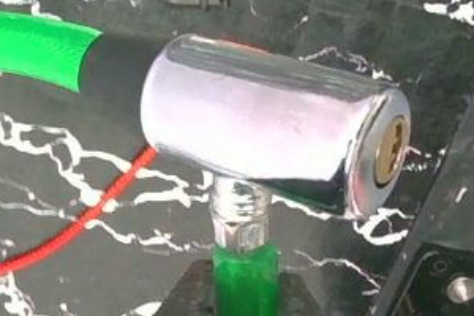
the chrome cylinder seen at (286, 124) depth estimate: 100 millimetres
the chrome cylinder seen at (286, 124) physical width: 20 millimetres
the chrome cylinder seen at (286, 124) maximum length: 42 millimetres
